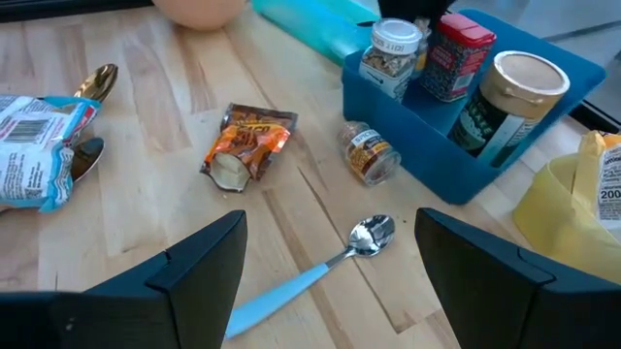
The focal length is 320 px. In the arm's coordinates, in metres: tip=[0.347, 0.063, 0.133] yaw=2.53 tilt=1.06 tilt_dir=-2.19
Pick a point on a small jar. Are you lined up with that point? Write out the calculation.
Small jar: at (372, 156)
Going straight down, the gripper lands at: (322, 331)
Gap right in the picture ≈ 0.047 m
Gap up in the picture ≈ 0.135 m
Picture right, in the arm's axes = (cos(yaw), sin(yaw)) = (cos(2.53), sin(2.53)) = (-0.819, 0.574)
Picture up, in the arm's axes = (-sin(yaw), cos(yaw)) = (-0.574, -0.819)
Move = gap right · picture right + gap up · picture up = 0.047 · (-0.819, 0.574) + 0.135 · (-0.574, -0.819) = (-0.116, -0.084) m
New position = tip + move = (0.347, 0.063) + (-0.116, -0.084) = (0.231, -0.021) m
Distance to move = √((-0.116)² + (-0.084)²) = 0.143 m
Lined up (within 0.02 m)? 0.143 ≥ 0.02, so no
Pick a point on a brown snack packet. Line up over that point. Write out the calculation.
Brown snack packet: at (255, 127)
Going straight down, the gripper lands at: (322, 331)
Gap right in the picture ≈ -0.065 m
Gap up in the picture ≈ 0.190 m
Picture right, in the arm's axes = (cos(yaw), sin(yaw)) = (cos(2.53), sin(2.53)) = (-0.819, 0.574)
Picture up, in the arm's axes = (-sin(yaw), cos(yaw)) = (-0.574, -0.819)
Move = gap right · picture right + gap up · picture up = -0.065 · (-0.819, 0.574) + 0.190 · (-0.574, -0.819) = (-0.056, -0.193) m
New position = tip + move = (0.347, 0.063) + (-0.056, -0.193) = (0.291, -0.130) m
Distance to move = √((-0.056)² + (-0.193)²) = 0.201 m
Lined up before the move (within 0.02 m)? 0.201 ≥ 0.02, so no
